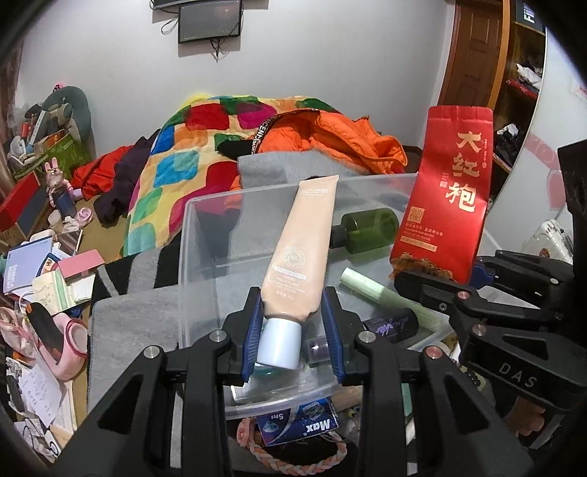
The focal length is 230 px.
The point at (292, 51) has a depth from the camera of 118.9 centimetres.
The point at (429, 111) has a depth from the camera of 13.1 centimetres.
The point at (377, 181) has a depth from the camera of 21.2 centimetres.
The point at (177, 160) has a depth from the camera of 53.7 centimetres.
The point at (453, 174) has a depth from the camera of 11.6 centimetres.
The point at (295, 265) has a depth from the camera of 12.6 centimetres.
